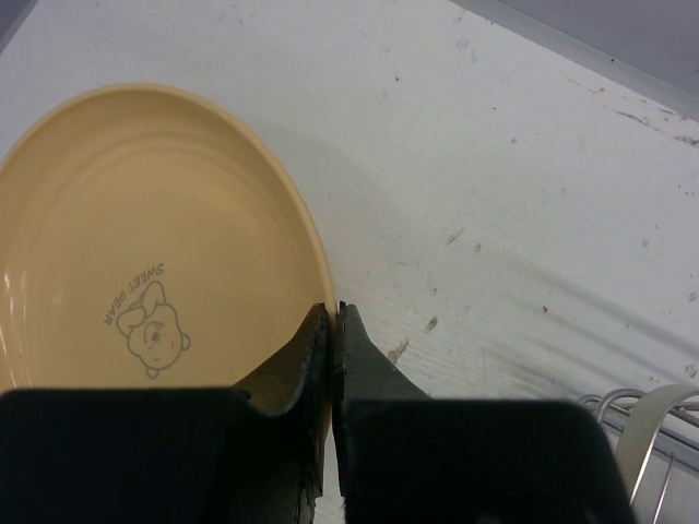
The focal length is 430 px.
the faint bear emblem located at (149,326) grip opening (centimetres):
2.3
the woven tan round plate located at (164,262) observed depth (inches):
6.7
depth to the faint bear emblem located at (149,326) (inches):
6.7
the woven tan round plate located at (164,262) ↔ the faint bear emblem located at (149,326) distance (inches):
1.0
